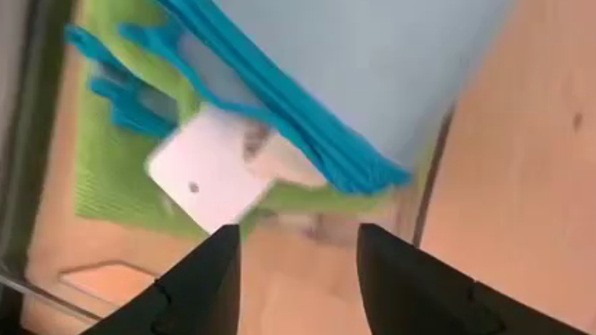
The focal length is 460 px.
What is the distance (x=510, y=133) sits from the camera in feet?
0.654

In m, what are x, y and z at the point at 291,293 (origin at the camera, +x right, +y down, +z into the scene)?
(-0.004, 0.065, 0.236)

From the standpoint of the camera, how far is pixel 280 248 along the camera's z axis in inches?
9.23

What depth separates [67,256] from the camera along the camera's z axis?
27.5 cm

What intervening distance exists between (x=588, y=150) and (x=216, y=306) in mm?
180

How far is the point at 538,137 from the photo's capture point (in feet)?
0.646

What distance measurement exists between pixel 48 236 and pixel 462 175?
0.245m

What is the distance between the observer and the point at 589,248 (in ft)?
0.648

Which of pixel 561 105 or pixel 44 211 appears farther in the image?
pixel 44 211

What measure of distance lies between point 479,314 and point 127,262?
9.30 inches

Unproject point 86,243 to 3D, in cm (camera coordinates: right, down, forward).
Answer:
(-13.0, 4.7, 27.0)

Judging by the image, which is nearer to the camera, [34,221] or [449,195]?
[449,195]

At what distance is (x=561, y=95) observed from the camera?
193mm

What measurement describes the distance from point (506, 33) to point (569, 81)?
1.23 inches

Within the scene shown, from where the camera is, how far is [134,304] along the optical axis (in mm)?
66

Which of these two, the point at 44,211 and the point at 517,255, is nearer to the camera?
the point at 517,255

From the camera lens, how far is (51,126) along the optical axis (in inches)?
10.59
